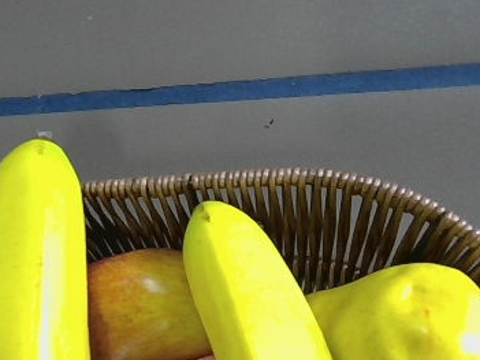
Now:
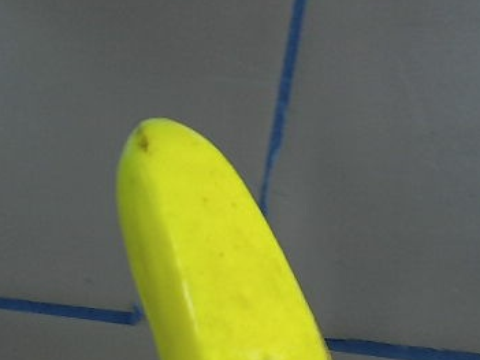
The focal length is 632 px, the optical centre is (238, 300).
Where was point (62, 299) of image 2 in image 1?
out of view
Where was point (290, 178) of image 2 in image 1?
out of view
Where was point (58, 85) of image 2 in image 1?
out of view
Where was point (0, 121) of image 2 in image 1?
out of view
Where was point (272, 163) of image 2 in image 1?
out of view
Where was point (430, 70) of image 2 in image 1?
out of view
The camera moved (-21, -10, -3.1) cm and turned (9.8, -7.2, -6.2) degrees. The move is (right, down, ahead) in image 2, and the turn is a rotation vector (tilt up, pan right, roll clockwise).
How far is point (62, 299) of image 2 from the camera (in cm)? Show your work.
In image 1: out of view, so can't triangulate
Depth ~ 53.1 cm
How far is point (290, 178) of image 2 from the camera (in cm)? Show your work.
In image 1: out of view, so can't triangulate
Depth ~ 47.7 cm
